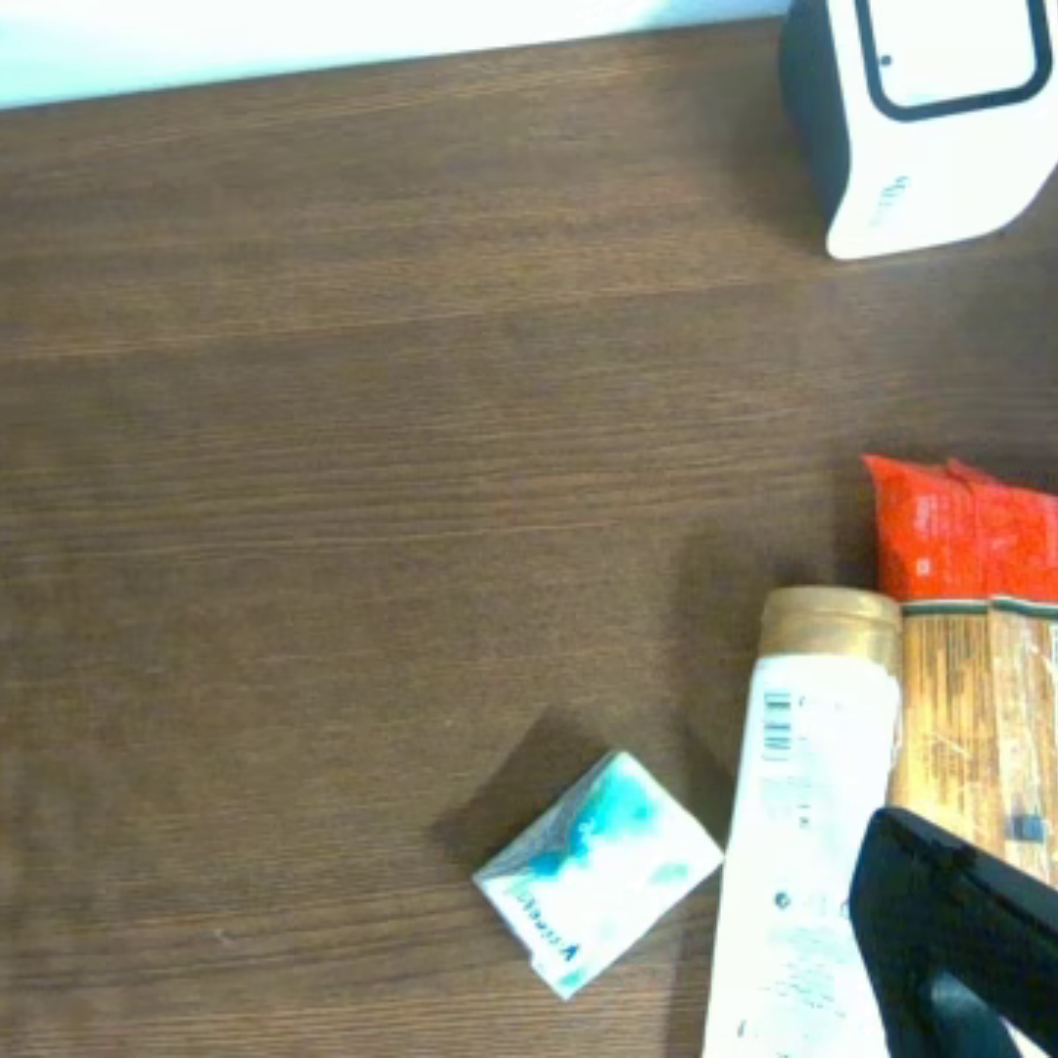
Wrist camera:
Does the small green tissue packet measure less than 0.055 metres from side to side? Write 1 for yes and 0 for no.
0

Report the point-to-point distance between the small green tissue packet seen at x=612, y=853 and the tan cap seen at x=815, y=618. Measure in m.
0.113 metres

